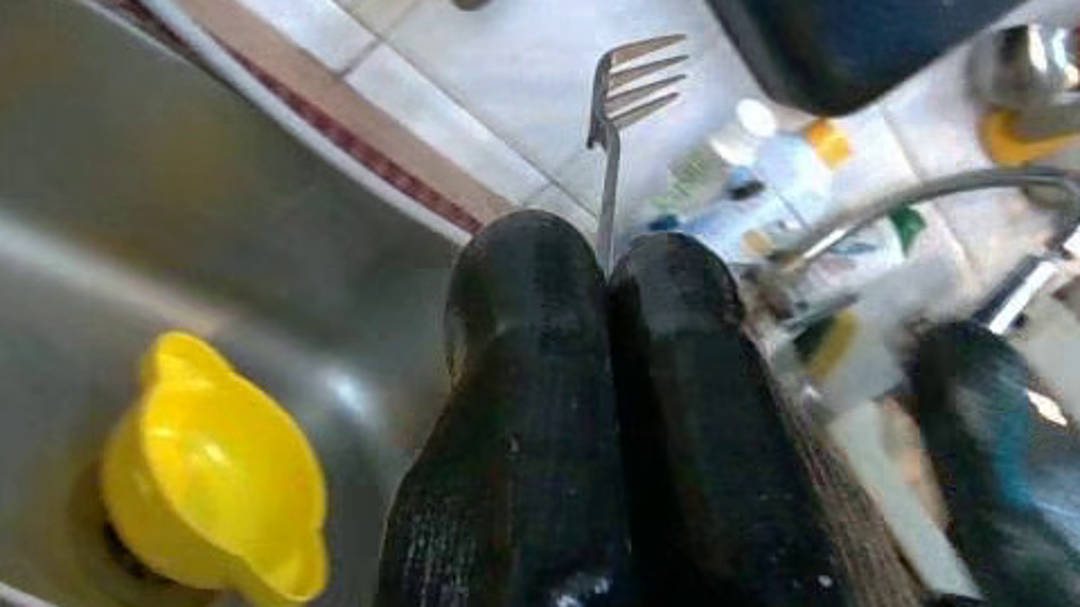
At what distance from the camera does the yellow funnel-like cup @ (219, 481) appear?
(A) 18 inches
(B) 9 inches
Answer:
A
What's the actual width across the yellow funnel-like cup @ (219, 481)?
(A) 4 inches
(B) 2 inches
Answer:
A
